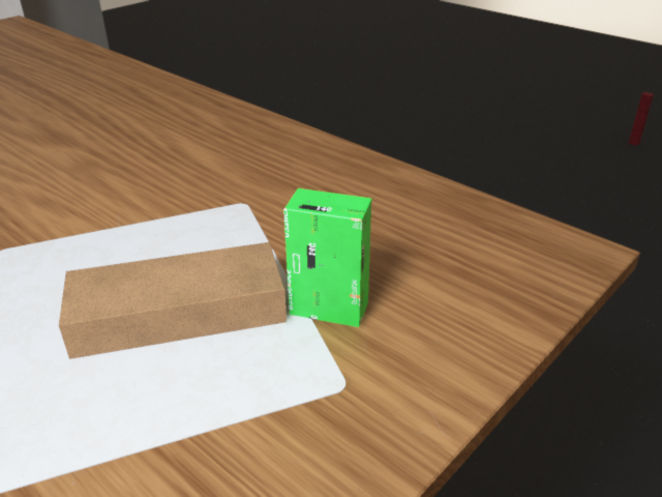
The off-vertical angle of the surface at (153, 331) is 0 degrees.
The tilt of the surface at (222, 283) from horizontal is 0 degrees.
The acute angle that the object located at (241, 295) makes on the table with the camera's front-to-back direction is 76 degrees.
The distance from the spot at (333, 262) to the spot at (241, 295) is 10.0 cm.
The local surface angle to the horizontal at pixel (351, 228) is 90 degrees.
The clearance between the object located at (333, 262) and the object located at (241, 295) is 0.5 cm.
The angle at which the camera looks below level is 35 degrees.
